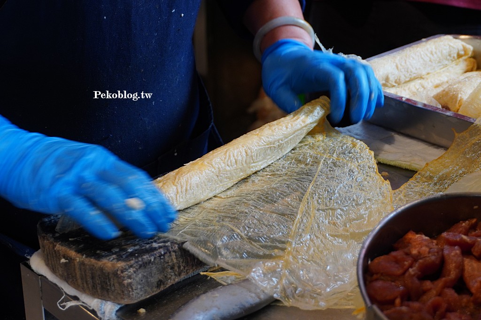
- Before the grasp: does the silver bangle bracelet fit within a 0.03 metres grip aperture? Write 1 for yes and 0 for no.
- 0
